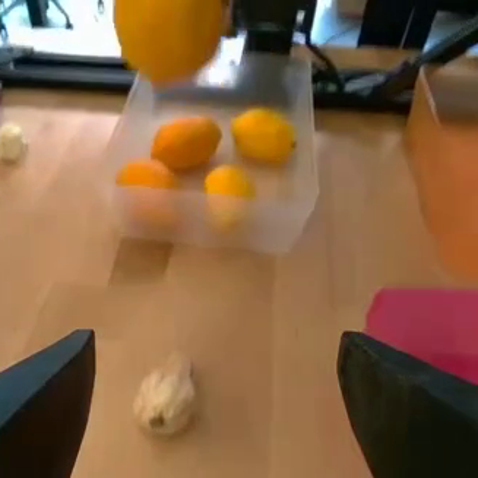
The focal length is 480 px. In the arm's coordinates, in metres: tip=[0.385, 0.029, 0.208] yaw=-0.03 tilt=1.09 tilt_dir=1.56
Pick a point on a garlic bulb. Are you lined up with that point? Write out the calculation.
Garlic bulb: at (165, 398)
Where the gripper would land, going straight down: below the image
Gap right in the image ~ -0.022 m
Gap up in the image ~ 0.081 m
Image right, in the arm's axes = (cos(yaw), sin(yaw)) = (cos(-0.03), sin(-0.03)) = (1.000, -0.030)
Image up, in the arm's axes = (-sin(yaw), cos(yaw)) = (0.030, 1.000)
Move = gap right * image right + gap up * image up = -0.022 * (1.000, -0.030) + 0.081 * (0.030, 1.000) = (-0.020, 0.082) m
Target = tip + move = (0.385, 0.029) + (-0.020, 0.082) = (0.365, 0.111) m
Length of the move = sqrt((-0.020)**2 + 0.082**2) = 0.084 m
Lined up (within 0.02 m)? 0.084 >= 0.02, so no
